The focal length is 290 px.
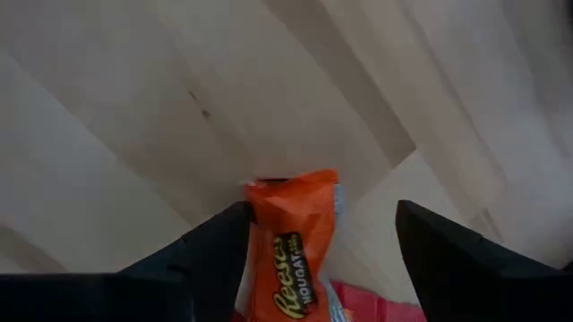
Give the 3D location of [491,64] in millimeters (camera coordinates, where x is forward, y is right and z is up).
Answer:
(121, 84, 41)

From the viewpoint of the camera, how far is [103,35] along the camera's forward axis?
94 millimetres

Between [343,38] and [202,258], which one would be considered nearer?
[202,258]

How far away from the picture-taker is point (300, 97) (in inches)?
4.31

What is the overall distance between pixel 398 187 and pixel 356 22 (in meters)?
0.068

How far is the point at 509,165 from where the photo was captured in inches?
5.21

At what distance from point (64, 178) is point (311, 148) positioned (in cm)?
8.8

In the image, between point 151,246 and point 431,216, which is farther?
point 151,246

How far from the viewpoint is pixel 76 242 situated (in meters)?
0.105

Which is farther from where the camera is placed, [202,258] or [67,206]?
[67,206]

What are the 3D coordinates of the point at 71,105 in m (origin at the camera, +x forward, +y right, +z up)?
(0.096, -0.073, 0.019)

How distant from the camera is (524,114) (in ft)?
0.422

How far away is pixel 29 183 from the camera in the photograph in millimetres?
98

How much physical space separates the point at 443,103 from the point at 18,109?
0.155m

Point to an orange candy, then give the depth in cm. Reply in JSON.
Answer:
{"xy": [260, 241], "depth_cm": 10.5}

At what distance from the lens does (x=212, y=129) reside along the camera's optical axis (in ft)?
0.348

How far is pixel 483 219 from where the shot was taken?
136 mm

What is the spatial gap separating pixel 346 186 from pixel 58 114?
10.7 centimetres
